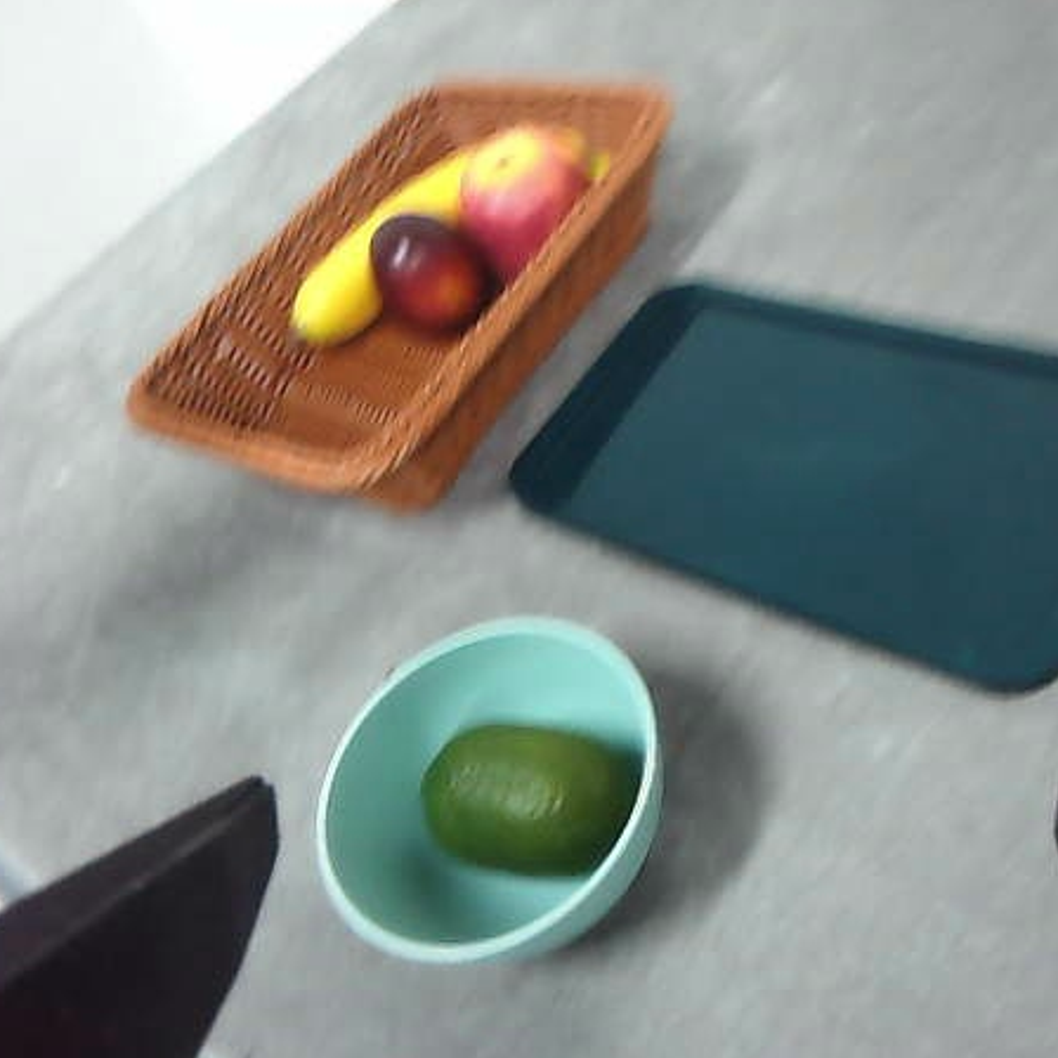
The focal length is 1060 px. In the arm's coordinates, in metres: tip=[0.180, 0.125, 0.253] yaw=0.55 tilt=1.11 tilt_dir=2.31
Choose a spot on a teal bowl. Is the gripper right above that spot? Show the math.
Teal bowl: at (428, 908)
Where the gripper would land: below the picture
Error right in the picture ≈ -0.152 m
Error up in the picture ≈ 0.081 m
Picture right, in the arm's axes = (cos(yaw), sin(yaw)) = (cos(0.55), sin(0.55)) = (0.853, 0.523)
Picture up, in the arm's axes = (-sin(yaw), cos(yaw)) = (-0.523, 0.853)
Move = error right × picture right + error up × picture up = -0.152 × (0.853, 0.523) + 0.081 × (-0.523, 0.853) = (-0.172, -0.010) m
Target = tip + move = (0.180, 0.125) + (-0.172, -0.010) = (0.008, 0.115) m
Length of the move = √((-0.172)² + (-0.010)²) = 0.172 m
Lined up (within 0.02 m)? 0.172 ≥ 0.02, so no
